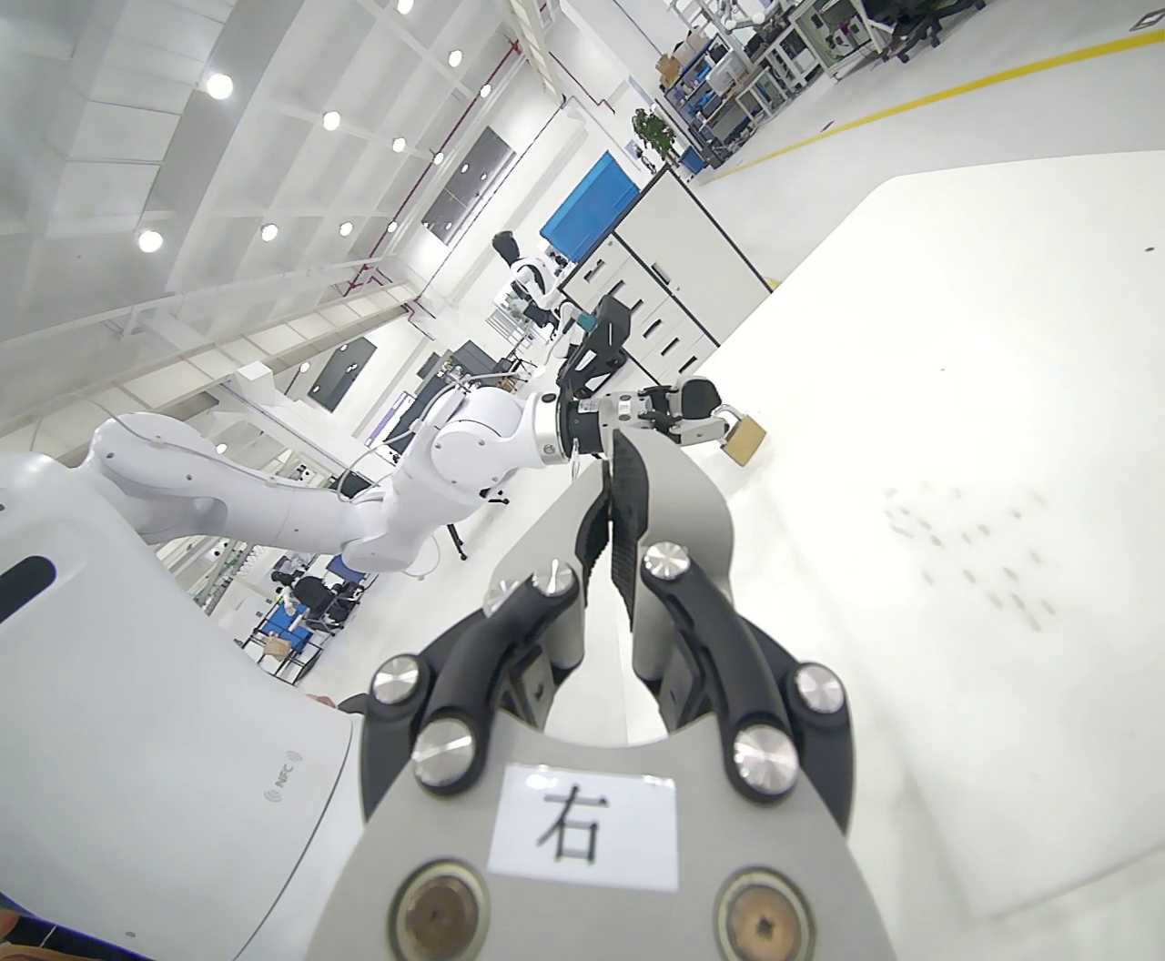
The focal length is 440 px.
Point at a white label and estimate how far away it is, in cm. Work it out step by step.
Position in the image: (564, 825)
Edge pixels: (496, 819), (676, 836)
Size in pixels = sqrt((676 - 496)**2 + (836 - 819)**2) = 181 px
Real size ~ 2.2 cm
Depth = focal length * real size / size in pixels = 440 * 2.2 / 181 = 5.3 cm
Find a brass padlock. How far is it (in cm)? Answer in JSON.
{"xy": [742, 441], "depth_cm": 43.8}
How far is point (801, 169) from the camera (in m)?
3.074
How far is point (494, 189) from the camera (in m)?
5.301
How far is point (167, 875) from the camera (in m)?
0.246
